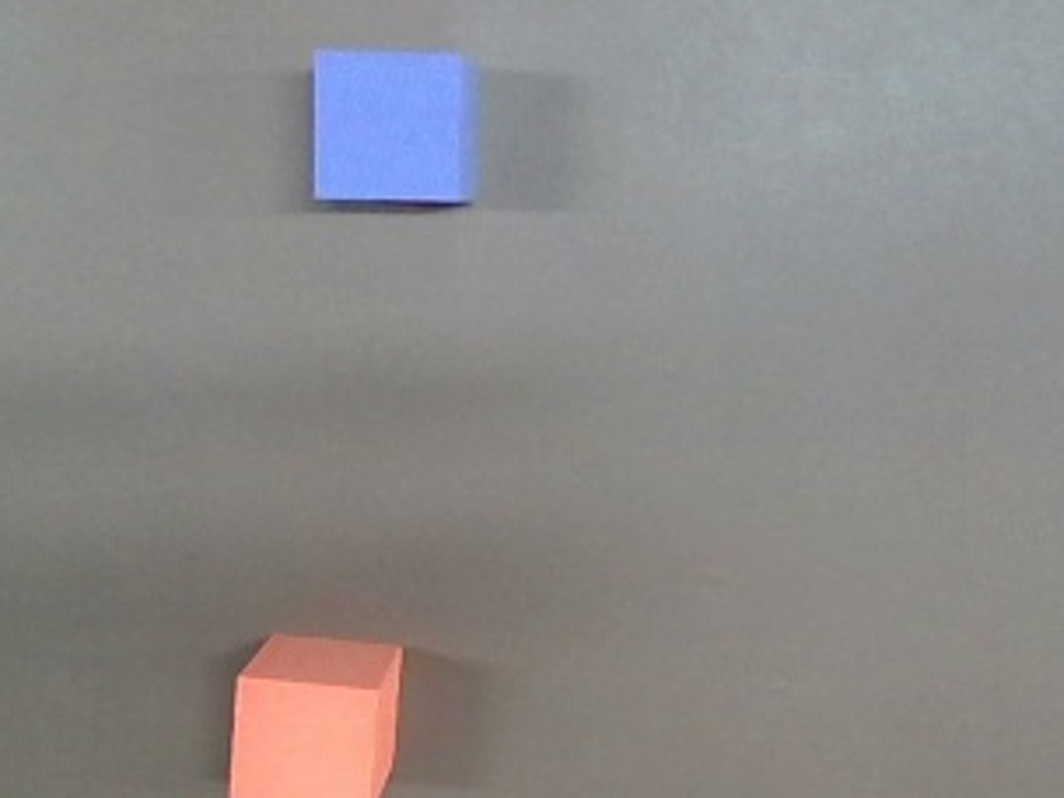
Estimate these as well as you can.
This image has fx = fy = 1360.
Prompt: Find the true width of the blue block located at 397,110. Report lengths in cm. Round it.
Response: ~6 cm.

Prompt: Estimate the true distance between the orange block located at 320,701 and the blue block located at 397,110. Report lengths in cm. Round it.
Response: ~25 cm.

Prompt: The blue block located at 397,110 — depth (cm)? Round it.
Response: ~54 cm.

